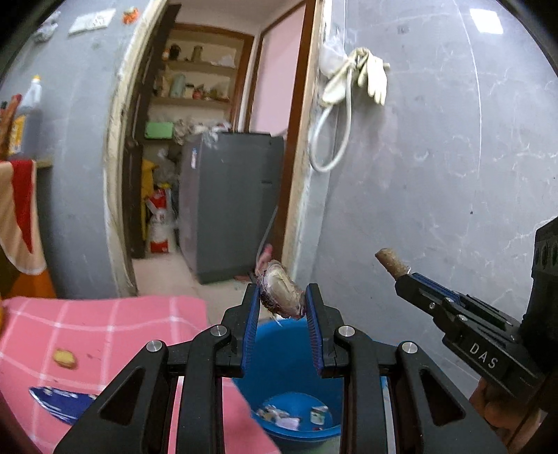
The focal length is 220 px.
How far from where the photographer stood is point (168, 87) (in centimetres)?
133.5

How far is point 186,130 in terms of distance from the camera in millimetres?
1500

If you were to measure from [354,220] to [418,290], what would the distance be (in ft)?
2.28

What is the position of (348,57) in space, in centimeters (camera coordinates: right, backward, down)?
(26.4, -58.5, -69.1)

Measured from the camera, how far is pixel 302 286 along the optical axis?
1037 millimetres

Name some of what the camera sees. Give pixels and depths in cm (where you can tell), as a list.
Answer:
- grey wall (436,174): 49.2 cm
- small yellow scrap (65,358)
- blue bucket (289,381): 46.2 cm
- blue wrapper (59,402)
- short brown stub (388,260): 15.8 cm
- grey fridge (234,206): 112.8 cm

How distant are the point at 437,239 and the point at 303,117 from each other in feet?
2.22

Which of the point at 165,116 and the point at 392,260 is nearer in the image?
the point at 392,260

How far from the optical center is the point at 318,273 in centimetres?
98.7

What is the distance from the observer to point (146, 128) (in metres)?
1.27

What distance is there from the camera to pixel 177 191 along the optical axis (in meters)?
1.46

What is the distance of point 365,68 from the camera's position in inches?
20.99

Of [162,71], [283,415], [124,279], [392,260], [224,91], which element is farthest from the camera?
[224,91]

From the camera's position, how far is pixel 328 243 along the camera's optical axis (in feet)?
3.04

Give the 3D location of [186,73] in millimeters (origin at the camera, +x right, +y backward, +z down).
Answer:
(-855, -1389, -1476)

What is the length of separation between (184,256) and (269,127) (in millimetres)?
1081

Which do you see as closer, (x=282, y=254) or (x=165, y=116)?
(x=282, y=254)

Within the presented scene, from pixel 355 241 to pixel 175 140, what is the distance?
151.5 cm
